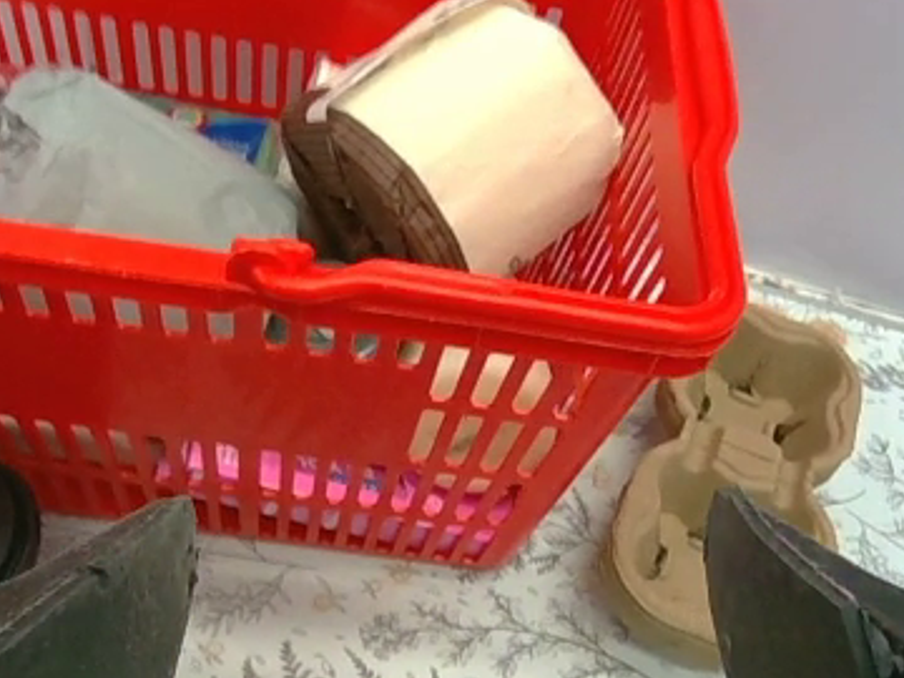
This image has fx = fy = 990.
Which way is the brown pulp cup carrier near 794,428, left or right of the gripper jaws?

right

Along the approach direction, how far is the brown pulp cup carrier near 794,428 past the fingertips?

about 25.8 cm

